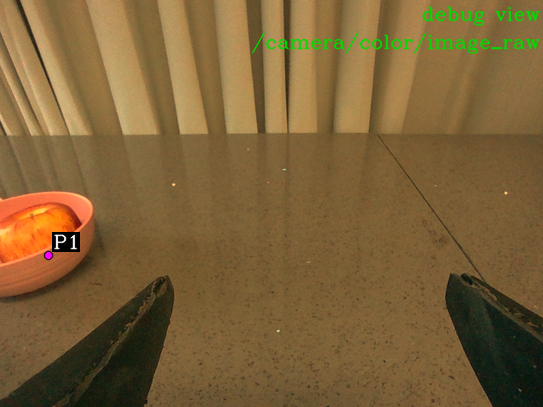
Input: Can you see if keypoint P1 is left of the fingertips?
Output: Yes.
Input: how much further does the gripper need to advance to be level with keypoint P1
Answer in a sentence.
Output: For the fingertips to be even with keypoint P1, the arm must advance 15.3cm.
